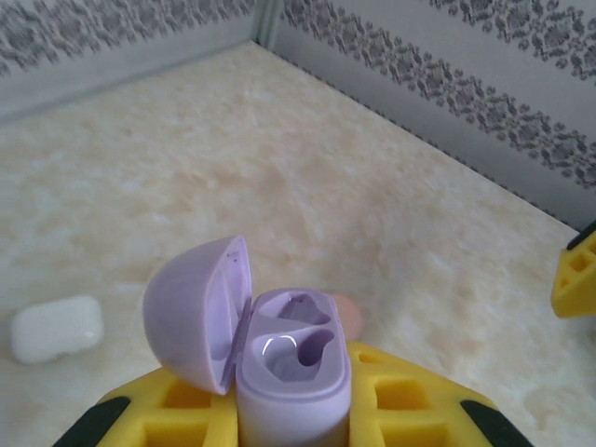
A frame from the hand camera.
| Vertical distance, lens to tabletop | 12.2 inches |
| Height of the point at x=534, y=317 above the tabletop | 0.0 inches |
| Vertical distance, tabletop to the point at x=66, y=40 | 2.2 inches |
